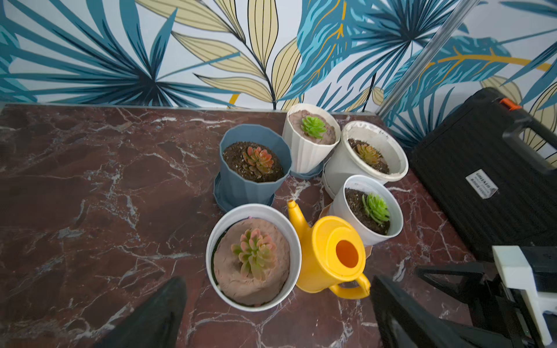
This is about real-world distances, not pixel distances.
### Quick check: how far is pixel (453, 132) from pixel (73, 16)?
Around 93.5 centimeters.

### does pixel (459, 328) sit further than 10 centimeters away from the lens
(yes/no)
yes

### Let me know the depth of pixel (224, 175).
About 34.2 centimeters.

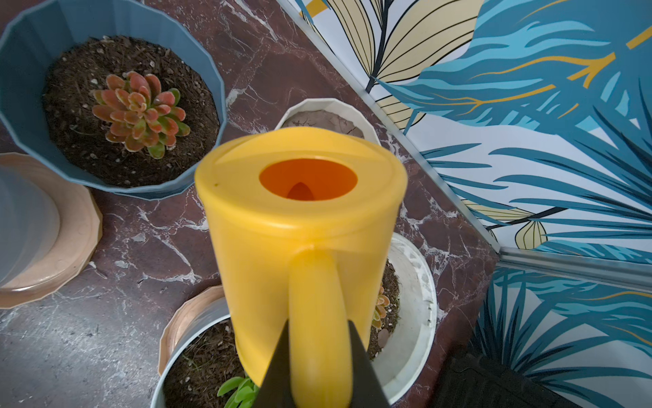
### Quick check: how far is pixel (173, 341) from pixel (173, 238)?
Around 11.2 centimeters.

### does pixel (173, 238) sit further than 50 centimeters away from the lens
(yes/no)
no

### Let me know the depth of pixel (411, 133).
About 45.8 centimeters.

